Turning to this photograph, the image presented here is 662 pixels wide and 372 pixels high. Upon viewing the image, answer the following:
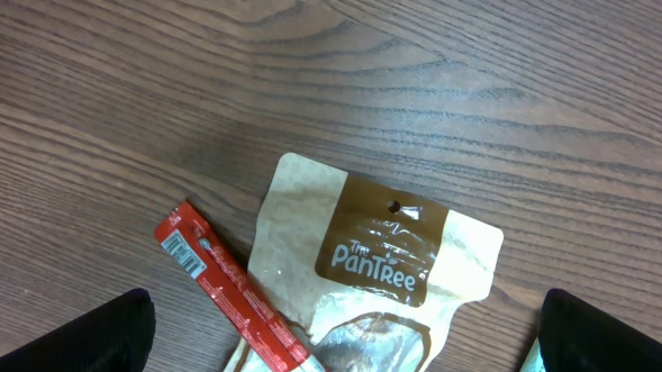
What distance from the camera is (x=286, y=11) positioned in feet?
0.71

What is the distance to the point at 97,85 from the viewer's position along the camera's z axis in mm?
226

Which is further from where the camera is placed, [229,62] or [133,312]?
[229,62]

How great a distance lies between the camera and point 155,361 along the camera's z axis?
0.26m

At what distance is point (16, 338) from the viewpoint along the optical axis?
10.11 inches

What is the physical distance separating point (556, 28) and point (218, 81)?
211mm

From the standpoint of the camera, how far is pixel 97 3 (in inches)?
8.56

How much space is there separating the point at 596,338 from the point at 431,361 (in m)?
0.21

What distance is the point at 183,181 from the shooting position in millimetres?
236

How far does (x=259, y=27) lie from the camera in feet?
0.72

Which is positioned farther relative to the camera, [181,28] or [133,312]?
[181,28]

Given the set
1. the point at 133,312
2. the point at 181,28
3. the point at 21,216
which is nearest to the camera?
the point at 133,312

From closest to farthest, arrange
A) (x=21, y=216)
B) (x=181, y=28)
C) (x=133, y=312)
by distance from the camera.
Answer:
(x=133, y=312), (x=181, y=28), (x=21, y=216)

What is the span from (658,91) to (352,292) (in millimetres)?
231

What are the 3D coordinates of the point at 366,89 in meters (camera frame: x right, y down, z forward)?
(0.022, -0.060, 0.225)

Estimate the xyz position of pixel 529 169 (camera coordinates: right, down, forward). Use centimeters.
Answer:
(13.0, -1.1, 23.3)

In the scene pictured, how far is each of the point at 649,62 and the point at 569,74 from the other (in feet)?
0.17

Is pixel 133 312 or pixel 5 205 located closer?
pixel 133 312

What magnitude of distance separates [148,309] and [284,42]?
0.17 m

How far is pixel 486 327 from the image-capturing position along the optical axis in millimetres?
253

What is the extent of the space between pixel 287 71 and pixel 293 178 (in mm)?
66

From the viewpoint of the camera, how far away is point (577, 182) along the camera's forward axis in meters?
0.23

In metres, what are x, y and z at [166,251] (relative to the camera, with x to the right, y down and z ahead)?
(-0.108, 0.043, 0.244)
